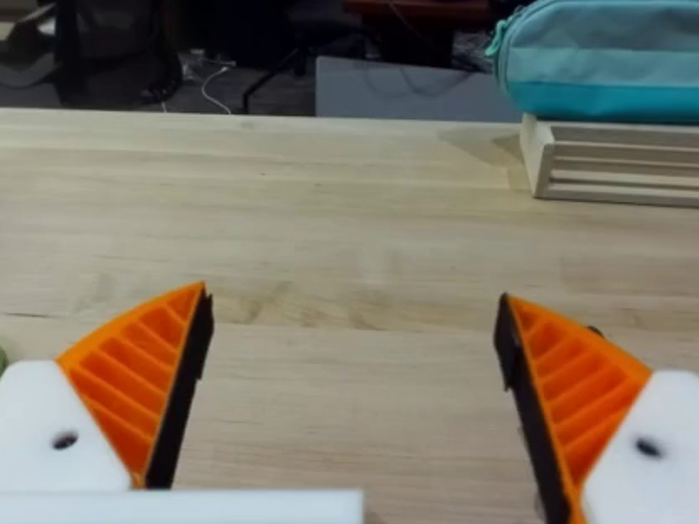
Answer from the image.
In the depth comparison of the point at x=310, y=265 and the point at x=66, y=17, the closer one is the point at x=310, y=265.
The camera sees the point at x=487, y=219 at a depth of five hundred eight millimetres.
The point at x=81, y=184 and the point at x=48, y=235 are seventy-six millimetres apart.
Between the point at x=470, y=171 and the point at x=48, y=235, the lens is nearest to the point at x=48, y=235.
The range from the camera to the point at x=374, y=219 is five hundred seven millimetres.
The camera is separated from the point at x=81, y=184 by five hundred forty-eight millimetres.
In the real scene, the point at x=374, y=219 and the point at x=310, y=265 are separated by seventy-seven millimetres, point to point.
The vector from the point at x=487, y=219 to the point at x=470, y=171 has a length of eighty-one millimetres.
